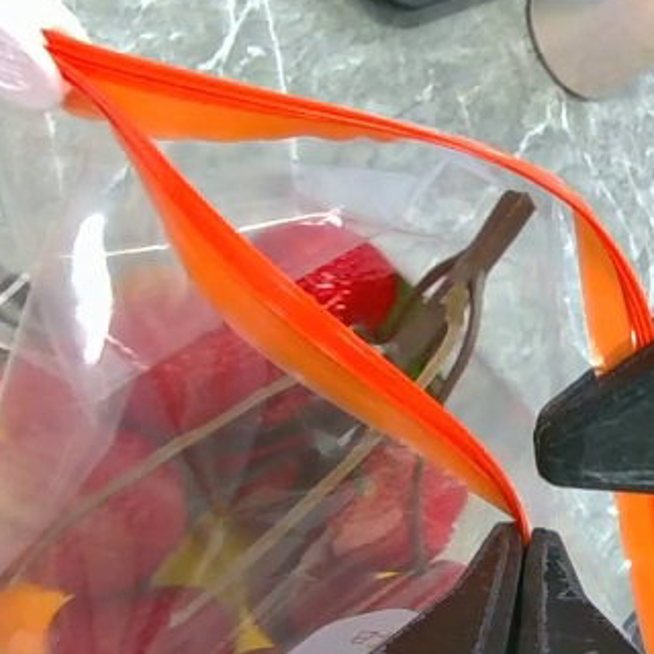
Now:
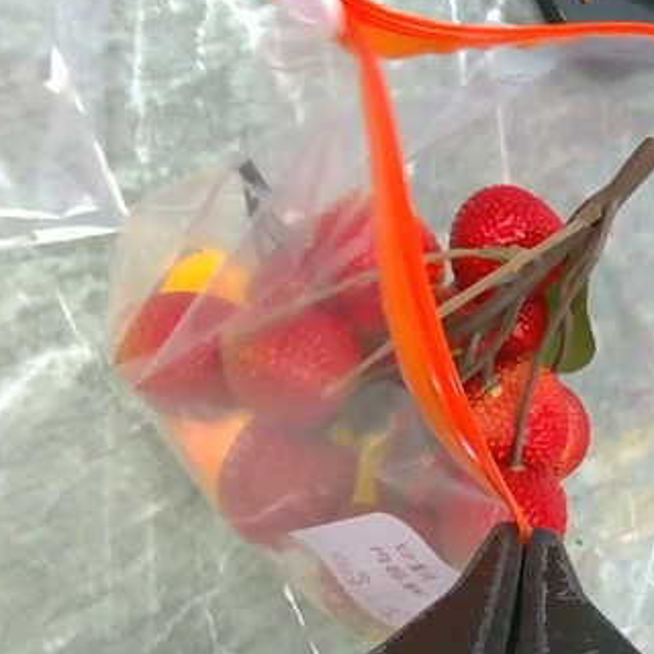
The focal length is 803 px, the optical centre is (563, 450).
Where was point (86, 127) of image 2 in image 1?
out of view
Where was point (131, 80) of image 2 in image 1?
out of view
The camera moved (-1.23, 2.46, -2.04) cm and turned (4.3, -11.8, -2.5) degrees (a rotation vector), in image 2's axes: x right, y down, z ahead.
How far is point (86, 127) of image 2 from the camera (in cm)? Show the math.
Same point in image 1: out of view, so can't triangulate
Estimated depth ≈ 32.6 cm
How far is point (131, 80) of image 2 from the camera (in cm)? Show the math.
Same point in image 1: out of view, so can't triangulate
Estimated depth ≈ 33.8 cm
